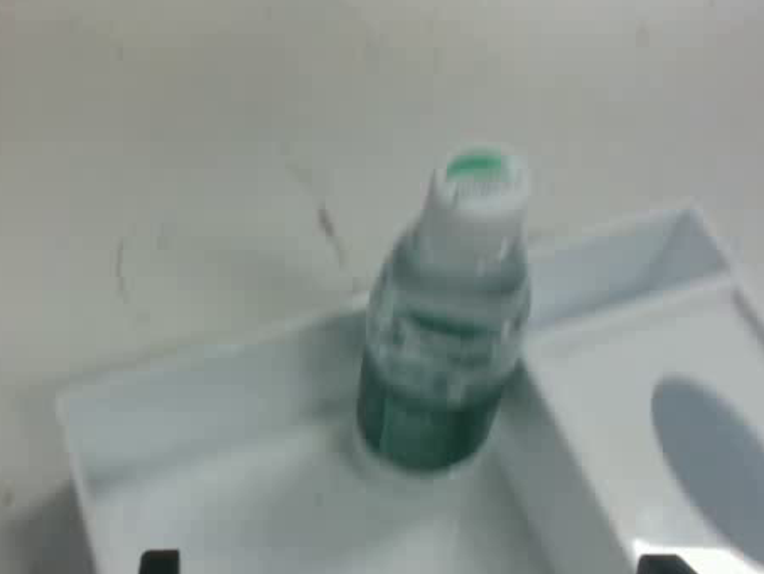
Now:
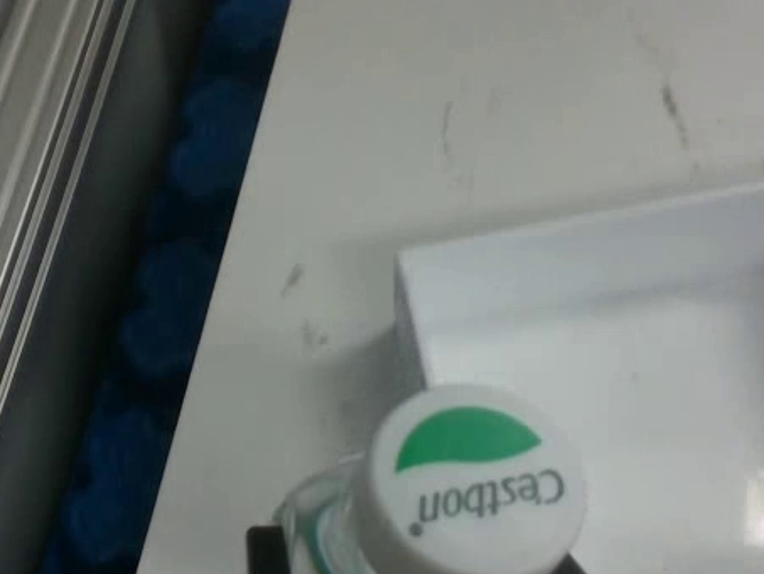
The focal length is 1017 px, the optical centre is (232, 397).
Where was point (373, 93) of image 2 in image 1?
[45, 241]
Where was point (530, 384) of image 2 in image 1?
[222, 515]
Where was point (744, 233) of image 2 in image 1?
hidden
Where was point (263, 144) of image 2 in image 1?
out of view
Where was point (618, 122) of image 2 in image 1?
[281, 249]
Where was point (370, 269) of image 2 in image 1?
[53, 417]
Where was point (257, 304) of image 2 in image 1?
out of view
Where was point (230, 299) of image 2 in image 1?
out of view
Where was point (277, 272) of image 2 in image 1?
out of view
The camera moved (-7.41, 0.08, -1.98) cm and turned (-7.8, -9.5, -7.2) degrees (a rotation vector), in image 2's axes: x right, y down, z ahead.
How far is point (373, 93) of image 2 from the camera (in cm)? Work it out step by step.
In image 1: (45, 241)
Lens distortion: small
With the camera's turn undone = (45, 241) rotated by (7.8, 9.5, 7.2) degrees = (242, 87)
Disparity in x = 242 − 373 = -131 px
Pixels from centre = 242 − 232 = 10 px
Depth = (focal length × move right − pixels from centre × move ahead) ÷ disparity = (1017 × (-7.41) − 10 × (-1.98)) ÷ (-131) = (-7535.97 − (-19.8)) ÷ (-131) = -7516.17 ÷ (-131) = 57.4 cm
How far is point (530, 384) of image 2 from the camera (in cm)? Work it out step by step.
In image 1: (222, 515)
Lens distortion: small
With the camera's turn undone = (222, 515) rotated by (7.8, 9.5, 7.2) degrees = (385, 385)
Disparity in x = 385 − 530 = -145 px
Pixels from centre = 385 − 232 = 153 px
Depth = (focal length × move right − pixels from centre × move ahead) ÷ disparity = (1017 × (-7.41) − 153 × (-1.98)) ÷ (-145) = (-7535.97 − (-302.94)) ÷ (-145) = -7233.03 ÷ (-145) = 49.9 cm
